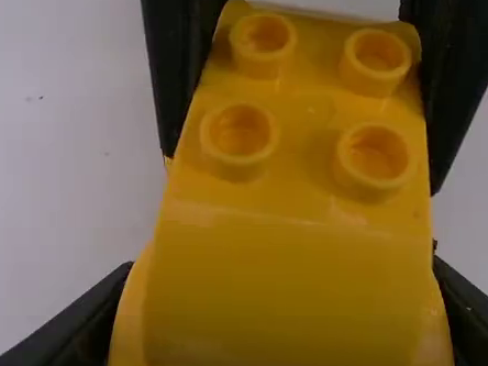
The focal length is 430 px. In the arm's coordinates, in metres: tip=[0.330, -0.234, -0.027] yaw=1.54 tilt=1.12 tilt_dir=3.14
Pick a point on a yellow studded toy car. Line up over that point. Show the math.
Yellow studded toy car: at (290, 276)
Where the gripper would land: (279, 281)
Error right in the image ≈ 0.003 m
Error up in the image ≈ -0.014 m
Image right, in the arm's axes = (cos(yaw), sin(yaw)) = (cos(1.54), sin(1.54)) = (0.031, 1.000)
Image up, in the arm's axes = (-sin(yaw), cos(yaw)) = (-1.000, 0.031)
Move = error right × image right + error up × image up = 0.003 × (0.031, 1.000) + (-0.014) × (-1.000, 0.031) = (0.014, 0.003) m
New position = tip + move = (0.330, -0.234) + (0.014, 0.003) = (0.344, -0.231) m
Length of the move = √(0.014² + 0.003²) = 0.014 m
Lined up before moving (within 0.02 m)? 0.014 < 0.02, so yes
